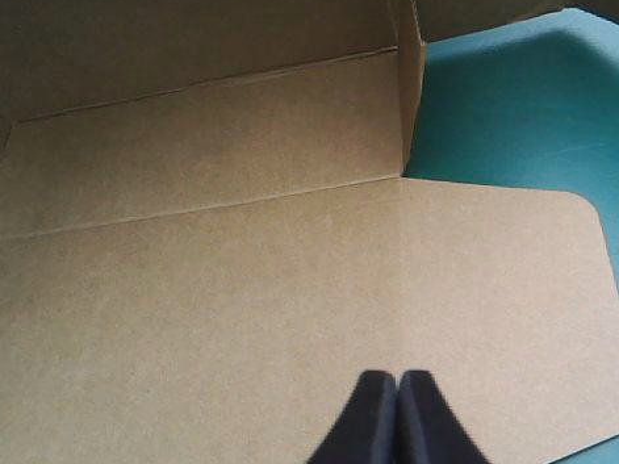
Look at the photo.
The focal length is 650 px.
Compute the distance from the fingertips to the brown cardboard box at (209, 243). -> My estimate: 25.2 centimeters.
